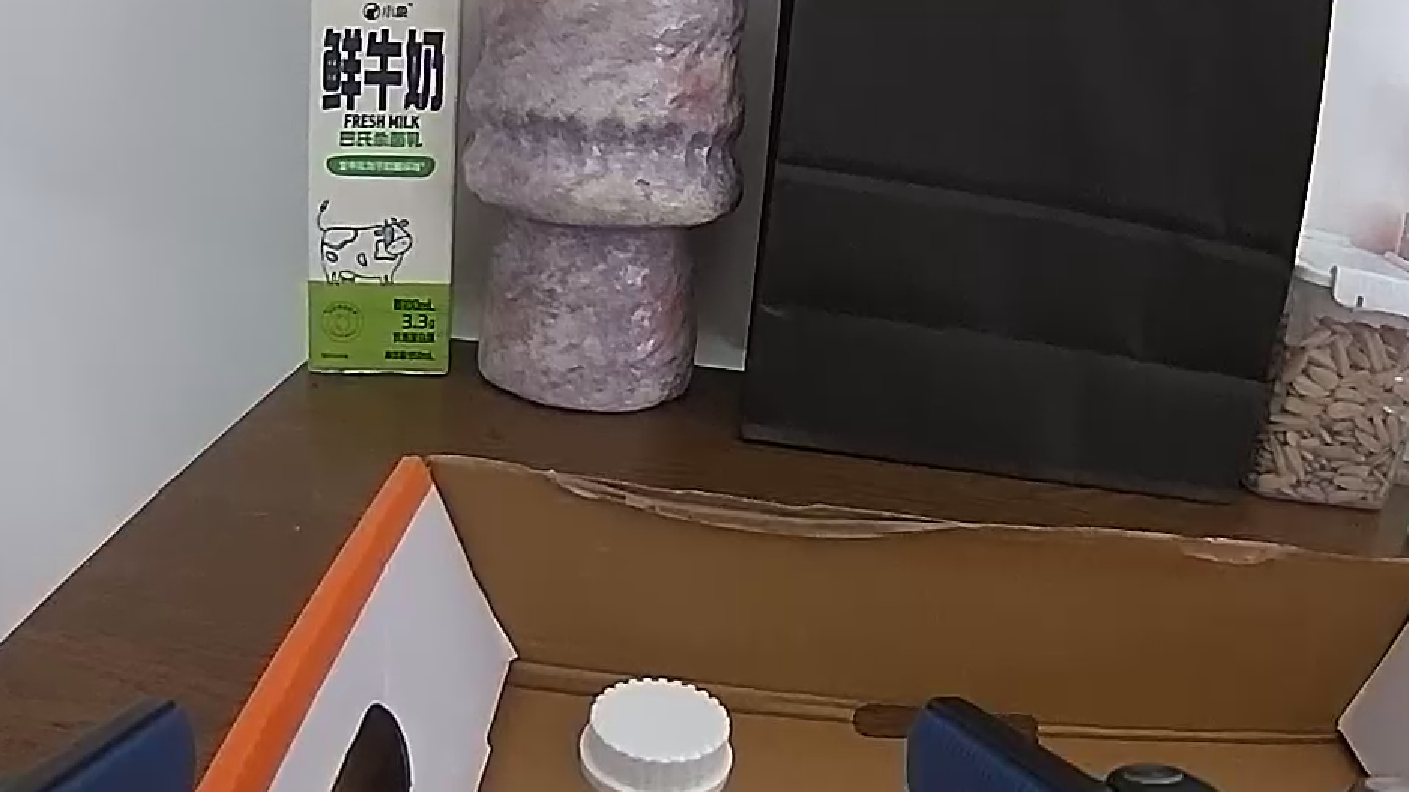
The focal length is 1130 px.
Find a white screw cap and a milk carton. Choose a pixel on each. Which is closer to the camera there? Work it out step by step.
White screw cap: at (655, 744), depth ~ 28.6 cm
Milk carton: at (383, 146), depth ~ 52.9 cm
Comparison: 28.6 < 52.9
Closer: white screw cap
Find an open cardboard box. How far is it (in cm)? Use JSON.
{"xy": [936, 591], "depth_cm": 30.6}
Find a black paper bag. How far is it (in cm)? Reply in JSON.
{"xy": [1031, 146], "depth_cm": 46.0}
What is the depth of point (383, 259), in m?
0.551
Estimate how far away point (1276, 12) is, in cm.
40.1
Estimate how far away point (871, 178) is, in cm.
47.8
